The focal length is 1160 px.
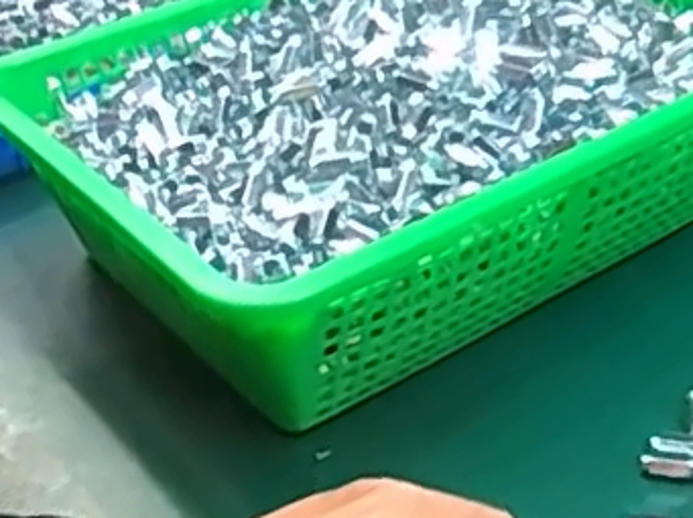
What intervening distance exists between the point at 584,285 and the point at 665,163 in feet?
0.268

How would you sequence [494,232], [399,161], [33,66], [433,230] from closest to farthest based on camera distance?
[433,230] < [494,232] < [399,161] < [33,66]

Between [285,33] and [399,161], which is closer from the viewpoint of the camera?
[399,161]

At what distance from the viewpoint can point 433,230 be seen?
486 mm

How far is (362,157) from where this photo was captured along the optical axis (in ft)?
1.924

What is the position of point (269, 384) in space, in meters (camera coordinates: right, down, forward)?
(-0.035, 0.058, 0.531)

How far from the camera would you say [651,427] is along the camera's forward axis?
534 mm

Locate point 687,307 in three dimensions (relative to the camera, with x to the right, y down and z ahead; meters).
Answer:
(0.179, 0.026, 0.611)

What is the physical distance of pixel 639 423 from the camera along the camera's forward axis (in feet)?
1.763

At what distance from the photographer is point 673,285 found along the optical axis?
627 millimetres

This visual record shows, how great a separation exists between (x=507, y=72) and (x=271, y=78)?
13.1 centimetres

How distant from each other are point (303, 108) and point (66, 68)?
146 mm

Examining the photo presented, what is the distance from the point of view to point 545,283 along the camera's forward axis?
598 millimetres

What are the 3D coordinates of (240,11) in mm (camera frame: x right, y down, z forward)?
(-64, -149, 711)

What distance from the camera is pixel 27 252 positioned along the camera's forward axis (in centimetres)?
70.5

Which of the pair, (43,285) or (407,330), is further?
(43,285)

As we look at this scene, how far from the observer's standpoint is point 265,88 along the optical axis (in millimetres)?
653

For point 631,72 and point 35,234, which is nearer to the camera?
point 631,72

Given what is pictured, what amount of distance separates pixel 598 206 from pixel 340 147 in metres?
0.132

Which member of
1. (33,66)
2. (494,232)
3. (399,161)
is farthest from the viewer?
(33,66)

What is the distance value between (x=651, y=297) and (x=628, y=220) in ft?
0.145

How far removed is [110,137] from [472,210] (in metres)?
0.236

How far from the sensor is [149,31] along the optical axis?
70.0 cm
